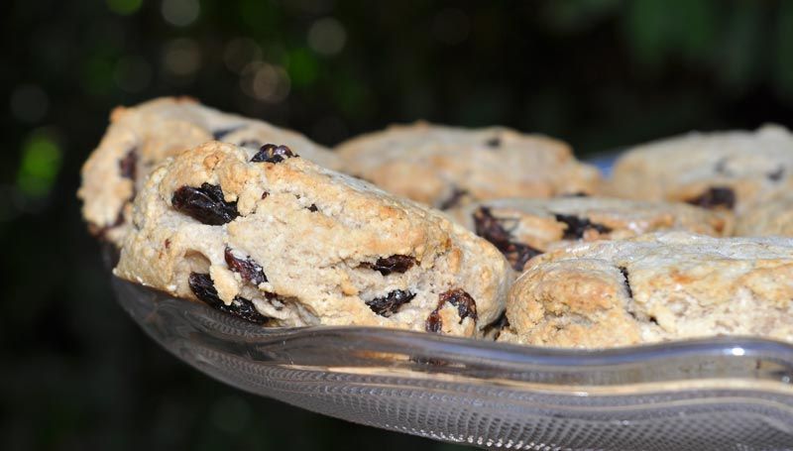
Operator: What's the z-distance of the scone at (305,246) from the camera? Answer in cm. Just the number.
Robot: 25.6
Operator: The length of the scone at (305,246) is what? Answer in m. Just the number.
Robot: 0.070
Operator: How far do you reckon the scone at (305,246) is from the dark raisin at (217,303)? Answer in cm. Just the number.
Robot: 1.9
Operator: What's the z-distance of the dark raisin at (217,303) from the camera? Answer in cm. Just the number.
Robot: 25.9
